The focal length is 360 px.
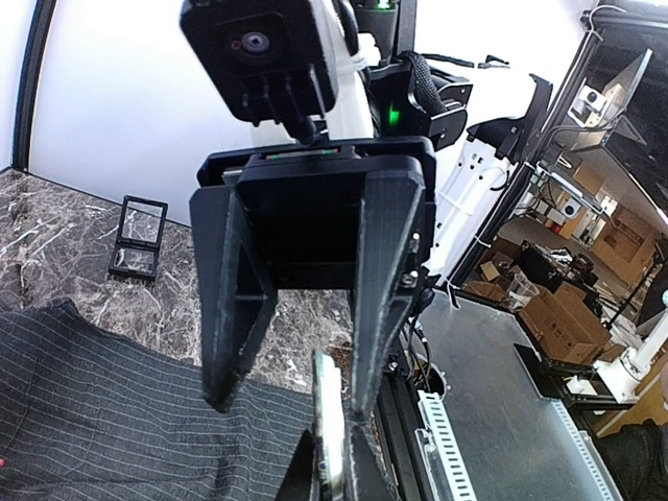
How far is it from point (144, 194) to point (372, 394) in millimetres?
674

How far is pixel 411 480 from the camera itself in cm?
35.4

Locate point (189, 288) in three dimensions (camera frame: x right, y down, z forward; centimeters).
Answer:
(-19.3, 5.2, 48.4)

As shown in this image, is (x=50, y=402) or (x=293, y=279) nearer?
(x=293, y=279)

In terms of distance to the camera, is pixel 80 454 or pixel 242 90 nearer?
pixel 242 90

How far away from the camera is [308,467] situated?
0.07m

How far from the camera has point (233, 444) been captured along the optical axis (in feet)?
0.99

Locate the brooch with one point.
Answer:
(330, 428)

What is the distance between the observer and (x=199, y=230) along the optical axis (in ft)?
0.41

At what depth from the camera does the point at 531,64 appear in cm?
56.2

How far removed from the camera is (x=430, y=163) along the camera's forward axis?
133mm

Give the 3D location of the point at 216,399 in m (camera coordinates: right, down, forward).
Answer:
(-0.034, 0.046, 0.102)

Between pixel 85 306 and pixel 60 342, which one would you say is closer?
pixel 60 342

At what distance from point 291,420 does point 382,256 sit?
32.5 centimetres

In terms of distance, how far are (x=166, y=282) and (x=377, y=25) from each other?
1.426 ft

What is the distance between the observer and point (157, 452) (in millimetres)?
266

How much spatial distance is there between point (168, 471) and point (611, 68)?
98.3 centimetres

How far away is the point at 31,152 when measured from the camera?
0.56m
